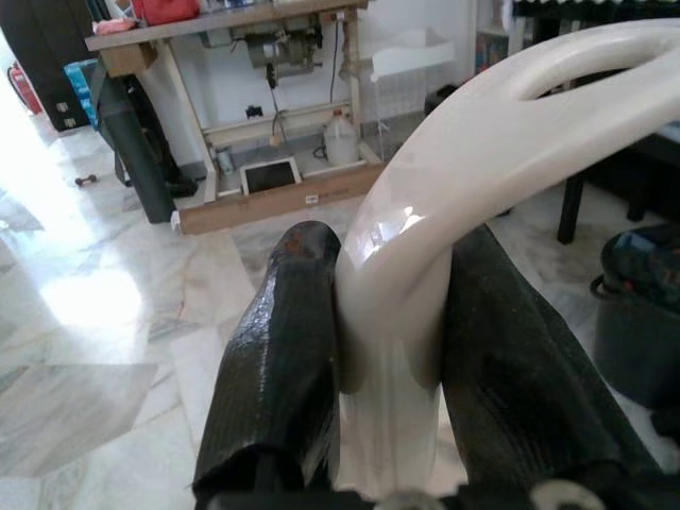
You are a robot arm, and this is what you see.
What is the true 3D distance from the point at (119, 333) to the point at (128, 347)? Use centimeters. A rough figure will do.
Around 8 centimeters

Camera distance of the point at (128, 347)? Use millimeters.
Around 1216 millimeters

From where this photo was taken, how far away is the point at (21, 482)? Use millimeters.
Around 918 millimeters

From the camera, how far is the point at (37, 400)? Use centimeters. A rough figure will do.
Around 110 centimeters

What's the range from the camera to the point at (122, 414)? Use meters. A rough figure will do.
Around 1.03 meters

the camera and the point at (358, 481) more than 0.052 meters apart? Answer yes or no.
Yes

